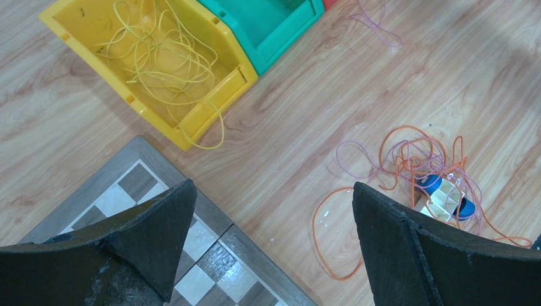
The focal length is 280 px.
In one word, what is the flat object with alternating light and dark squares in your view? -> Checkerboard
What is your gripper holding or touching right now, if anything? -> My gripper doesn't appear to be holding anything.
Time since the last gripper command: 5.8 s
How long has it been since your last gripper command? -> It has been 5.8 seconds since my last gripper command.
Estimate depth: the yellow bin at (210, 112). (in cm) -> In camera coordinates, the yellow bin at (210, 112) has a depth of 30.0 cm.
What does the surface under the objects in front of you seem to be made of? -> Wood or wood-look laminate
